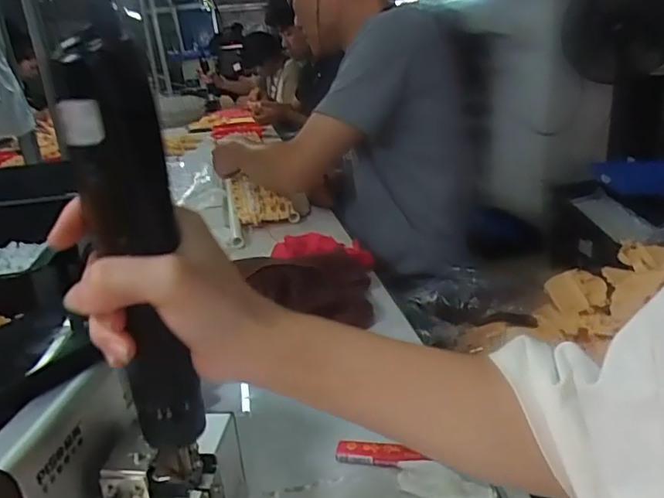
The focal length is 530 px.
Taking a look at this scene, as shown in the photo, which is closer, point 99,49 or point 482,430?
point 99,49

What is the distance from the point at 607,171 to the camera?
2.129m

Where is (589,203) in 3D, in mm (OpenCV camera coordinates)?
(1002, -176, 2072)

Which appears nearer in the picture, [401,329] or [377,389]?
[377,389]

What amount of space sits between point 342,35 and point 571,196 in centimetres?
142.9

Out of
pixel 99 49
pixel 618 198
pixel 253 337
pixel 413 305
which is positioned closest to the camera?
pixel 99 49

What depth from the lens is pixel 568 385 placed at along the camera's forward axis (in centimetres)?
27.5

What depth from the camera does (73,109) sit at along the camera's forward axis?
21.1 cm

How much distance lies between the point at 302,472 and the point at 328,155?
25.60 inches

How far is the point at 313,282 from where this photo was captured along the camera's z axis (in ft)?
2.045

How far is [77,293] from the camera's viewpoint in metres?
0.237

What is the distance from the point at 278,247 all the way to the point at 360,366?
1.614ft

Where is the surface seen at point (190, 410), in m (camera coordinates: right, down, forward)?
(-0.073, 0.084, 0.276)

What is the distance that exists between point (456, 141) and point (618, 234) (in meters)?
1.155

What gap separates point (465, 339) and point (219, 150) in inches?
26.37

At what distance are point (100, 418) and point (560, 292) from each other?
28.59 inches

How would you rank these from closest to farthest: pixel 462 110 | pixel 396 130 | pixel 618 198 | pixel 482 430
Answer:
pixel 482 430 → pixel 396 130 → pixel 462 110 → pixel 618 198

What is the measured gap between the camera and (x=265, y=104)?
1995 mm

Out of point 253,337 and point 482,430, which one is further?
point 482,430

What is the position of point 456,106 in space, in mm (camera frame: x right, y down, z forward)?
(262, -300, 1121)

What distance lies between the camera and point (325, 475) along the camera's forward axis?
0.410m

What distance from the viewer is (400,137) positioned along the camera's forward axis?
100.6 centimetres

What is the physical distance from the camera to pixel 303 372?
0.262m
